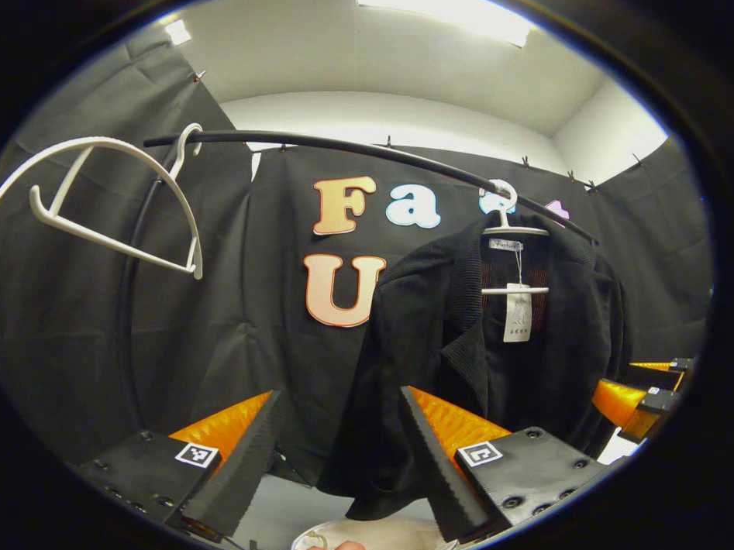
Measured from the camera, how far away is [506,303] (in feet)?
1.051

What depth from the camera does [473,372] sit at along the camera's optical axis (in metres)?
0.270

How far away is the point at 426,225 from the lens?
100.8 centimetres

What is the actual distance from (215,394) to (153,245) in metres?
0.666

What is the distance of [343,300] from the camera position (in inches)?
39.18

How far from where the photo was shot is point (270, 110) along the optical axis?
1.383 meters

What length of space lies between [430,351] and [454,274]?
12.0 cm

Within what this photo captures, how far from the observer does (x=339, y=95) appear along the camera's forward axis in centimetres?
144.1

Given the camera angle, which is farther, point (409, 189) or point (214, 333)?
point (409, 189)

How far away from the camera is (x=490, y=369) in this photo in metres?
0.315

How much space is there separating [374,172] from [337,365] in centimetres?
99.5

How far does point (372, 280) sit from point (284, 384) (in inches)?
26.11

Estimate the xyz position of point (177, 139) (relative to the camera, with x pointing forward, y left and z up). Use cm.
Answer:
(18.4, 21.7, 18.8)

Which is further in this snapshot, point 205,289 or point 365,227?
point 365,227

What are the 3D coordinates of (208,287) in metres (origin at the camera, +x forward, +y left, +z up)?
(0.787, 0.586, -0.049)

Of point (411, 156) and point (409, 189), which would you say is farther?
point (409, 189)

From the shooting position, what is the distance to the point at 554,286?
277 mm

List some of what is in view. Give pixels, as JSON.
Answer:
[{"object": "empty white hanger", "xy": [109, 199]}, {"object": "pale hamper", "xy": [380, 536]}]
